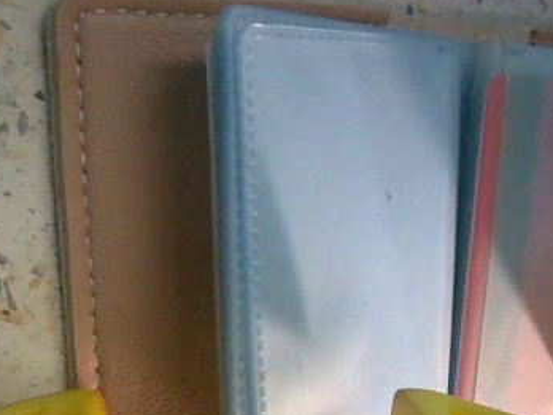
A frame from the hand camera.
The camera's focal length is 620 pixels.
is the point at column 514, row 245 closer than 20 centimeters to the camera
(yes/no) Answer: yes
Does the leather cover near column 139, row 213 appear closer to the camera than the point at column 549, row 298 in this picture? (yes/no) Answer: yes
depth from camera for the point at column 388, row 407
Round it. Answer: It's 0.12 meters away.
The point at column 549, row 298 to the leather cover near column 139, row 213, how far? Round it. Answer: ~0.10 meters
